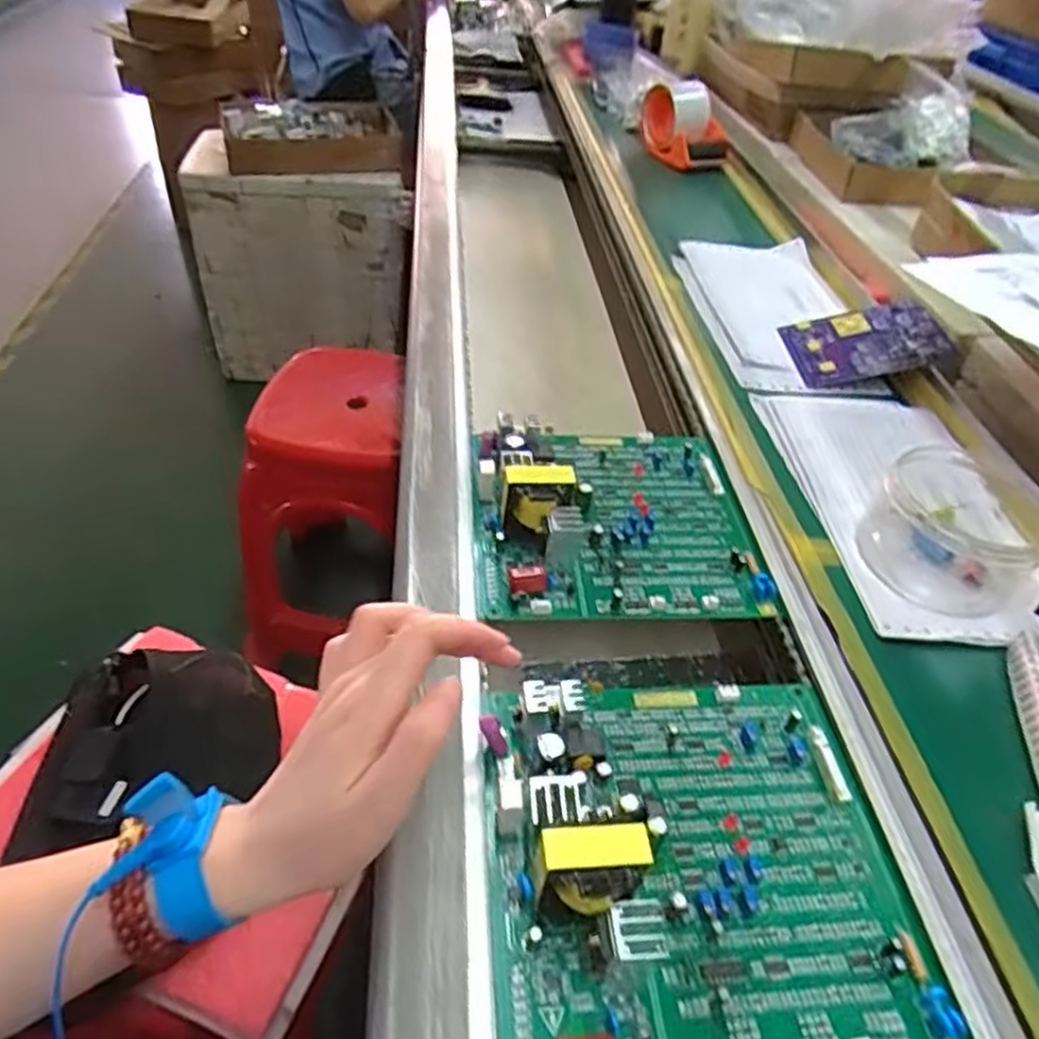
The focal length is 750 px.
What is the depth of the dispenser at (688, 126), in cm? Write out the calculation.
Endpoints: (683, 80), (683, 172)
Actual span ≈ 12.6 cm
Span in pixels = 172 - 80 = 92 px
Depth = focal length · actual span / span in pixels = 750 · 12.6 / 92 = 102.7 cm
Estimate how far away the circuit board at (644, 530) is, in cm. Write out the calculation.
Endpoints: (478, 584), (777, 586)
Actual span ≈ 19.6 cm
Span in pixels = √((777 - 478)² + (586 - 584)²) = 299 px
Depth = focal length · actual span / span in pixels = 750 · 19.6 / 299 = 49.2 cm
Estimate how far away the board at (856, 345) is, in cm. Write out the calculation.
Endpoints: (792, 360), (942, 328)
Actual span ≈ 13.6 cm
Span in pixels = √((942 - 792)² + (360 - 328)²) = 153 px
Depth = focal length · actual span / span in pixels = 750 · 13.6 / 153 = 66.7 cm
